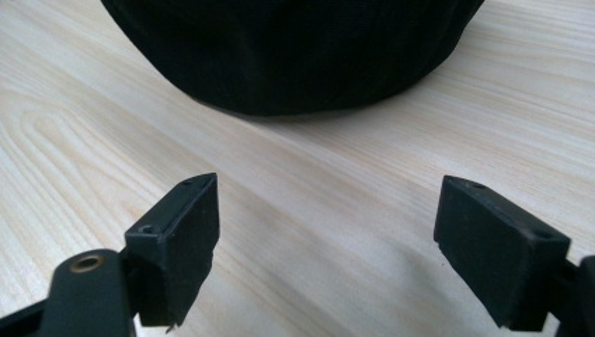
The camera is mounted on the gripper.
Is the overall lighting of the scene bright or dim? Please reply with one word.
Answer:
Bright
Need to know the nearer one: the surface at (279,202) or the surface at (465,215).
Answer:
surface at (465,215)
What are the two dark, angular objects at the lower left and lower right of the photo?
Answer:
They appear to be the fingers of the gripper.
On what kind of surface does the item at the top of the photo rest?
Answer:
On a light wood-grain surface.
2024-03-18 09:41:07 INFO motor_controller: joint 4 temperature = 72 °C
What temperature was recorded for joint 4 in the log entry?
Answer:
The recorded temperature for joint 4 was 72 °C.
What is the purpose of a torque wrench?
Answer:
A torque wrench is used to tighten a fastener to a specified torque.
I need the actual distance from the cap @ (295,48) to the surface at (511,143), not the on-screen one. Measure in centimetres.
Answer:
10.7
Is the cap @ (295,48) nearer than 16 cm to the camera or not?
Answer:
yes
